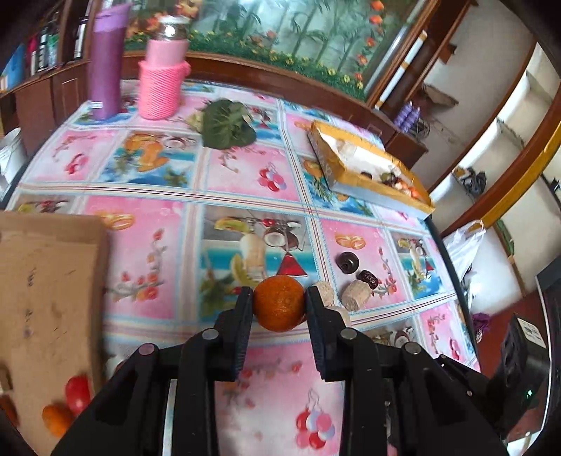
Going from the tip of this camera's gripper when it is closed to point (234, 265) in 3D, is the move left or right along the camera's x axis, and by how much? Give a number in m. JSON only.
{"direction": "left", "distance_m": 0.043}

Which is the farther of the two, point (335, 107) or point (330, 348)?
point (335, 107)

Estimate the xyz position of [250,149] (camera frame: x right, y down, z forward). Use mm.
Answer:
(-47, -139, 323)

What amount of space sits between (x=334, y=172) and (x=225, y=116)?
189 mm

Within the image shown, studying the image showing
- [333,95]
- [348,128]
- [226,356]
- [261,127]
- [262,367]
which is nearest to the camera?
[226,356]

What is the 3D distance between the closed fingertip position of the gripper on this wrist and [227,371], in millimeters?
71

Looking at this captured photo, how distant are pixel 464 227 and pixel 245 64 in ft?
4.79

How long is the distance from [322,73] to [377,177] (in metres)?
1.03

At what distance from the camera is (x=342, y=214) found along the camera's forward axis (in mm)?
311

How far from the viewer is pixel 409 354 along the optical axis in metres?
0.06

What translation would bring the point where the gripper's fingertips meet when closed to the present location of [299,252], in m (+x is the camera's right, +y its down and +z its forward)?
(0.022, -0.017, 0.111)

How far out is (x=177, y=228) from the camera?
0.20m

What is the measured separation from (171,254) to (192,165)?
0.14m

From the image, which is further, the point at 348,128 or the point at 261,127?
the point at 348,128

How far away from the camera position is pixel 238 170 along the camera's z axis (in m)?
0.28

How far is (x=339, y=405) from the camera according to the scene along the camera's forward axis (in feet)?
0.50

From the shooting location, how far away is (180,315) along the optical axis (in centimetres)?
15.8

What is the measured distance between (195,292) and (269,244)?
0.311 ft

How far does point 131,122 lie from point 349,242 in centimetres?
40.7

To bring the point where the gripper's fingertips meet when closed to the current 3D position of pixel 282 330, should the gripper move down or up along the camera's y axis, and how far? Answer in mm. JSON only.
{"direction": "down", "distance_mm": 20}

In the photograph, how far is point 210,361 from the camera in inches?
2.61

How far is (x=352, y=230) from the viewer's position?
0.30 meters

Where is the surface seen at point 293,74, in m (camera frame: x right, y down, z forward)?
(0.082, -0.914, 0.968)

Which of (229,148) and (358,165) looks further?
(358,165)

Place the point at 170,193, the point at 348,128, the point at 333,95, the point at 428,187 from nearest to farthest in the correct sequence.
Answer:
1. the point at 170,193
2. the point at 348,128
3. the point at 333,95
4. the point at 428,187

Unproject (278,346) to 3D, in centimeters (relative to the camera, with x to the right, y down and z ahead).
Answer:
(-0.1, 9.7, 17.3)

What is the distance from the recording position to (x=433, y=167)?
130.0 cm
